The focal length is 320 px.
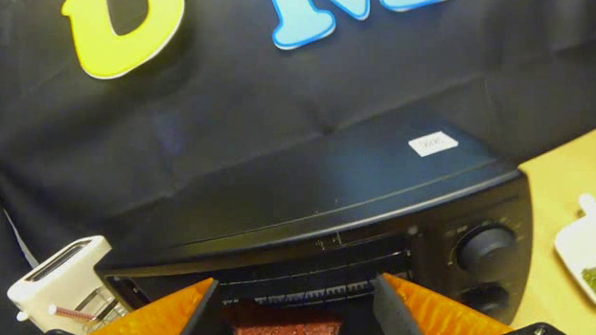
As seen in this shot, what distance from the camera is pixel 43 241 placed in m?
0.58

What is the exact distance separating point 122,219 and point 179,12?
1.632 feet

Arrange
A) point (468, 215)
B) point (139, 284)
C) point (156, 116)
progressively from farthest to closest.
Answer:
1. point (156, 116)
2. point (139, 284)
3. point (468, 215)

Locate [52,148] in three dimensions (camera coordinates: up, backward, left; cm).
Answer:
(4.2, -54.5, 56.8)

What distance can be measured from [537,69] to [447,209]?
485 mm

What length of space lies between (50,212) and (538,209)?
96.3cm

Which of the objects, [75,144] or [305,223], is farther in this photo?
[75,144]

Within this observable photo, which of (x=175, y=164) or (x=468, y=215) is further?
(x=175, y=164)

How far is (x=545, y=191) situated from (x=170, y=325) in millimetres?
459

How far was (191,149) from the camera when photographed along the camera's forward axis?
542mm

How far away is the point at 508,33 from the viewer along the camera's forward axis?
0.39 metres

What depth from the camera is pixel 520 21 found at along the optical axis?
379 mm

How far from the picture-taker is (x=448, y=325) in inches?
3.41

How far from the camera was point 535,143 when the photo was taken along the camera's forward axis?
0.43 metres

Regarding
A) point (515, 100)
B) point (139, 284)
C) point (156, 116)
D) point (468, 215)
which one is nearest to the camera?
point (468, 215)

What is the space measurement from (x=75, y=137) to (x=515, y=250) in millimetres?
747

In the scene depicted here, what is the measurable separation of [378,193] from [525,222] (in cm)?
9.3

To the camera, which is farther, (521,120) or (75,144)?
(75,144)

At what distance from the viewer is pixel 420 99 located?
0.46m

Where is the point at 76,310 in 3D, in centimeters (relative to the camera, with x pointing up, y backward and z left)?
(-23.1, -30.1, 30.5)

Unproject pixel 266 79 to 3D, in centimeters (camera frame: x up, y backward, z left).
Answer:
(16.5, -49.1, 5.2)

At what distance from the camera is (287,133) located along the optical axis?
20.17 inches

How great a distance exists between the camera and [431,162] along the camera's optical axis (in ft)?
0.62
